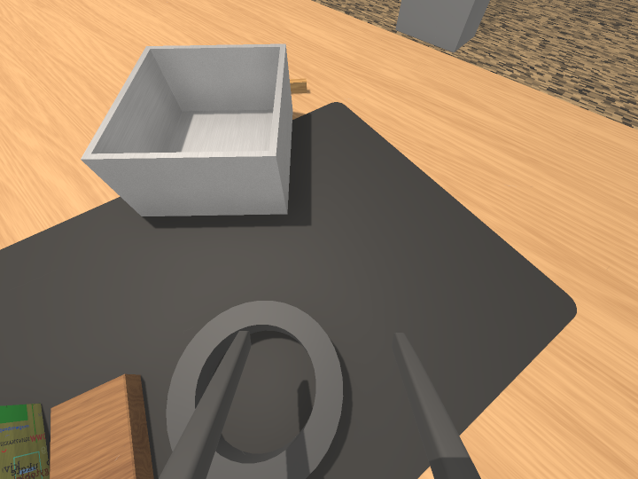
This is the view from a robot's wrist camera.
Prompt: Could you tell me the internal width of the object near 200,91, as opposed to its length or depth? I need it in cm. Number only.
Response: 13.2

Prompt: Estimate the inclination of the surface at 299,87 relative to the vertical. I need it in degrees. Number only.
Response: 1

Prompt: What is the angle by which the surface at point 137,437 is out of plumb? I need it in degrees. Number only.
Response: 0

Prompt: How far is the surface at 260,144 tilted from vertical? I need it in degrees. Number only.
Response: 90

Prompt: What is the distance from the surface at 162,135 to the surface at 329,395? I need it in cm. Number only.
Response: 30.1

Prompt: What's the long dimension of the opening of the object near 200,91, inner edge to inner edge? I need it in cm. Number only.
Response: 14.8

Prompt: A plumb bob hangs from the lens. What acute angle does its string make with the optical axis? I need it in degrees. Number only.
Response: 29

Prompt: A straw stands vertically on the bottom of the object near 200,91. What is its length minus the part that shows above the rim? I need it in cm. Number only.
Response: 6.9

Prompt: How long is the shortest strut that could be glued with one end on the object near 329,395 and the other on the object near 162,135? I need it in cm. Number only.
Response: 9.3

